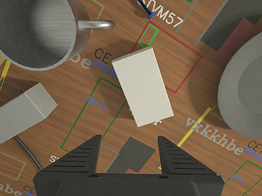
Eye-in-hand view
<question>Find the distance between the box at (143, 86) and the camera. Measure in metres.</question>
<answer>0.264 metres</answer>
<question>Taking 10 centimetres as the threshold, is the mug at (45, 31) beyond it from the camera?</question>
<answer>yes</answer>
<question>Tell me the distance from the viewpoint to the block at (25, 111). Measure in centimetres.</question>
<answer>25.2 centimetres</answer>
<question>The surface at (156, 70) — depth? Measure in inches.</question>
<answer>10.1 inches</answer>
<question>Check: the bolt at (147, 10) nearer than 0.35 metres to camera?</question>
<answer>yes</answer>
